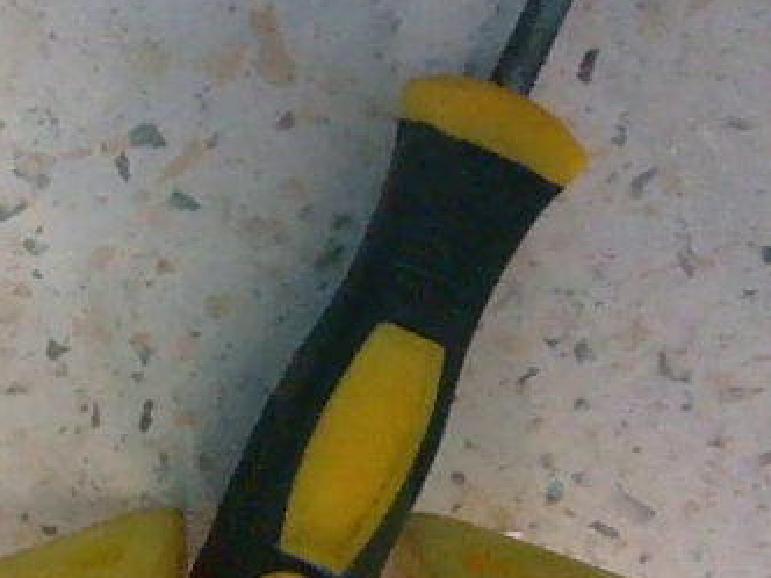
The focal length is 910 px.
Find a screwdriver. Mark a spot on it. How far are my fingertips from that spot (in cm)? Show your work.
Where the fingertips would meet: at (288, 560), depth ≈ 9.3 cm
Screwdriver: at (335, 460), depth ≈ 7.9 cm
Ahead = object depth - fingertip depth = 7.9 - 9.3 = -1.4 cm
Right of the fingertips ≈ 0.4 cm
Down from the fingertips ≈ -1.4 cm
Distance = √(ahead² + right² + down²) = √((-1.4)² + 0.4² + (-1.4)²) = 2.0 cm
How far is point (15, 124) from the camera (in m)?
0.09
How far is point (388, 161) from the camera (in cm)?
9.0
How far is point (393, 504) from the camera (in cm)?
8.0
